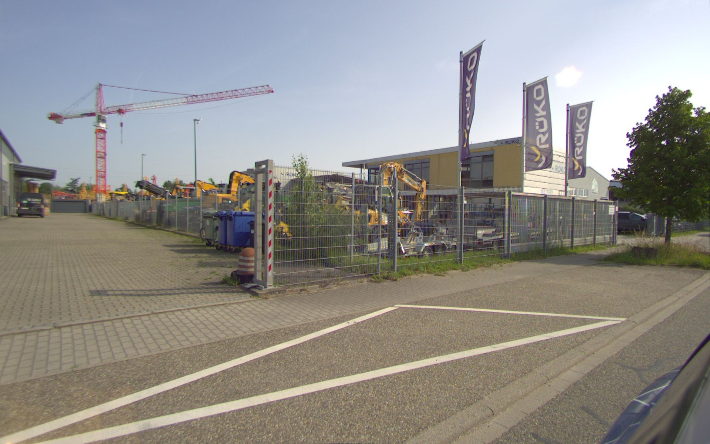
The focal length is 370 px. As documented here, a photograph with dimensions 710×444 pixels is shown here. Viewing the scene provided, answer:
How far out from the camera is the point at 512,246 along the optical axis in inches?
456

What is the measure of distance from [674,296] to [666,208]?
680 cm

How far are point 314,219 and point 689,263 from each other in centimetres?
1137

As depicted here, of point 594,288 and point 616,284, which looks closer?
point 594,288

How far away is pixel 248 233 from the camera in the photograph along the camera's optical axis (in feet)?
40.2

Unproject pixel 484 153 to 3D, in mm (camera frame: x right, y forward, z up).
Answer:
(12746, 34684, 5868)

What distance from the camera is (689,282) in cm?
851

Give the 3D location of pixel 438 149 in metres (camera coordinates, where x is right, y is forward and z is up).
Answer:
(9.40, 38.99, 7.01)

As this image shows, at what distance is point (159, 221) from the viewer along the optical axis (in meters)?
26.2

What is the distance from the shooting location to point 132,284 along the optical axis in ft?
21.8

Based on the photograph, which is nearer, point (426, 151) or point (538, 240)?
point (538, 240)

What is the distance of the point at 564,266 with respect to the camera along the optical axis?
10058 millimetres

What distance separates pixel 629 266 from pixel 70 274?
14.0 m

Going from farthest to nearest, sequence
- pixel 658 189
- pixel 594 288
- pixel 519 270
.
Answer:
1. pixel 658 189
2. pixel 519 270
3. pixel 594 288

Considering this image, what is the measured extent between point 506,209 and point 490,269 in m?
2.59

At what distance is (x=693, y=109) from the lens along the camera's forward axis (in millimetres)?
11933

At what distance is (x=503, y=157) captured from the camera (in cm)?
3338

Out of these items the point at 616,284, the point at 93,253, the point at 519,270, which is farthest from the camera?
the point at 93,253

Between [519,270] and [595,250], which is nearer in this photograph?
[519,270]

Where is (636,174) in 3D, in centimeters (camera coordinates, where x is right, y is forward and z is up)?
(1049, 1343, 152)

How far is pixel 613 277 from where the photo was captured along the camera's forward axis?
8.64m

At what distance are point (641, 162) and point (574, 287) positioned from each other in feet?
26.7

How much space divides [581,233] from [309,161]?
12037 mm
